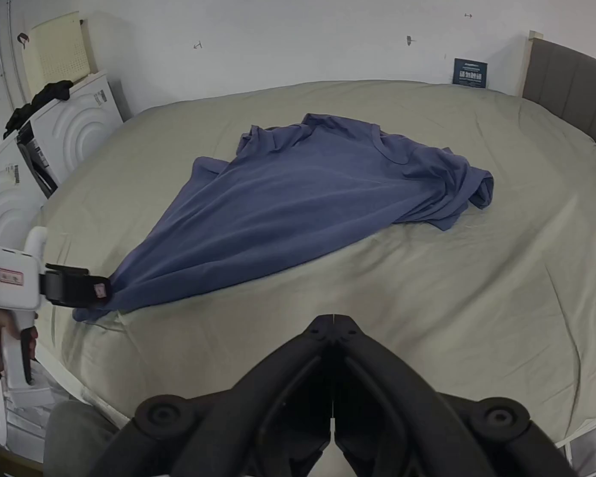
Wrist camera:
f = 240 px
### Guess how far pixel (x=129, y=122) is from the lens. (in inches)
The depth is 38.4 inches.

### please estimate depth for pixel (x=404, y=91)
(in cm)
About 67.8 centimetres from the camera.

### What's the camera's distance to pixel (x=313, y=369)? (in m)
Pixel (x=313, y=369) sits about 0.078 metres away.

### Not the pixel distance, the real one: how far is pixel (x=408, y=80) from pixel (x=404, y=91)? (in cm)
Best guess: 26.4 centimetres.

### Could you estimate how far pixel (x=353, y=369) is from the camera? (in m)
I'd estimate 0.074 metres.

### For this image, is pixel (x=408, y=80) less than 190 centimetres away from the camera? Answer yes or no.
yes

